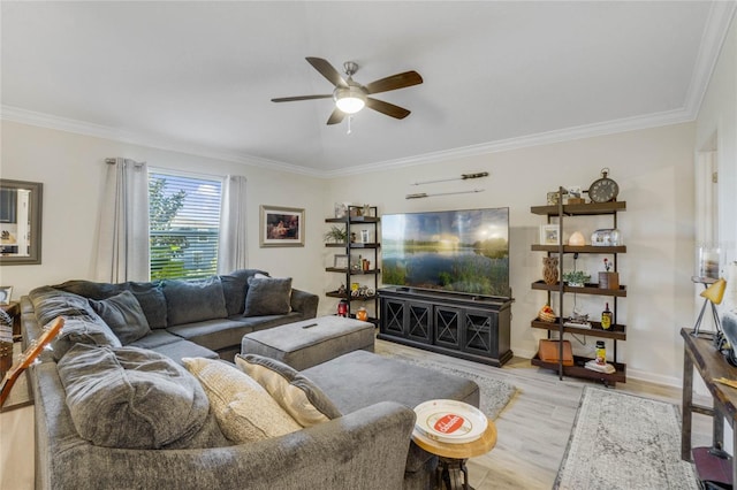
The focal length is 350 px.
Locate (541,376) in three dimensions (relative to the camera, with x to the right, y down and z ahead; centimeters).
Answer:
(168, 128, 335)

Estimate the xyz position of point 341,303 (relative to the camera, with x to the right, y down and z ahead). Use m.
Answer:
(-0.41, 0.89, 5.28)

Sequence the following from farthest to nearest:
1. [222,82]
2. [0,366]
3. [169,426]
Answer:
[222,82] → [0,366] → [169,426]

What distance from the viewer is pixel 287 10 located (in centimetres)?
202

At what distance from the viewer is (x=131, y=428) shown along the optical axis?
2.85ft

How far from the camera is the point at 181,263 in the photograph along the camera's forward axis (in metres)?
4.20

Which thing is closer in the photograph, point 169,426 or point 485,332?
point 169,426

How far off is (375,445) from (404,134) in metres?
3.34

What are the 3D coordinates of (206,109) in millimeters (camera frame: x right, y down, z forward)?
(-1491, -1247, 3189)

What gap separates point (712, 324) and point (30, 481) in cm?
430

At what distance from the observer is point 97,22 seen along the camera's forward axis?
2.03 m

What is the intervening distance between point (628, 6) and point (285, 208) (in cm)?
433

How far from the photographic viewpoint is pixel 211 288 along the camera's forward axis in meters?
3.82

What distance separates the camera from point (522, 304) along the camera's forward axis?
13.0 feet

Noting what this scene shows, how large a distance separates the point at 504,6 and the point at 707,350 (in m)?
2.07

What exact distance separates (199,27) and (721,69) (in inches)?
125

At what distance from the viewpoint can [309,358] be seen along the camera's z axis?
2721 mm

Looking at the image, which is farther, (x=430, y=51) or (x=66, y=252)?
(x=66, y=252)

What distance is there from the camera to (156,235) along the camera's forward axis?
13.1ft

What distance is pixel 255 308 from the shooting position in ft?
12.8

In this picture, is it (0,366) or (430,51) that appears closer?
(0,366)

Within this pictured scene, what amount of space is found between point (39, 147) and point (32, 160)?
135 millimetres

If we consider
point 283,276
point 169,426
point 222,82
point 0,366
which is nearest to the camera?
point 169,426
